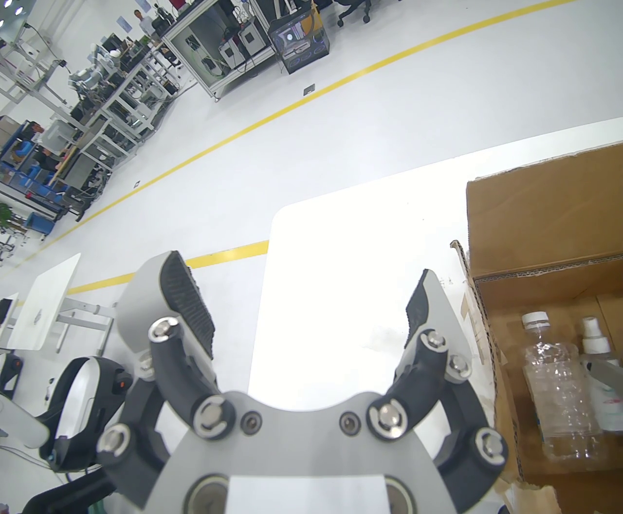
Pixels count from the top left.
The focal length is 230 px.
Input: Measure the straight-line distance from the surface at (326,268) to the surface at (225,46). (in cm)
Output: 336.8 cm
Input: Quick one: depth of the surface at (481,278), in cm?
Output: 25.7 cm
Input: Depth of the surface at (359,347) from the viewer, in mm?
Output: 435 mm
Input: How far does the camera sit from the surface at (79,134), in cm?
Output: 395.1 cm
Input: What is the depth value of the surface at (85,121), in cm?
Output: 381.8 cm
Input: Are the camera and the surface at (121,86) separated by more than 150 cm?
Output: yes
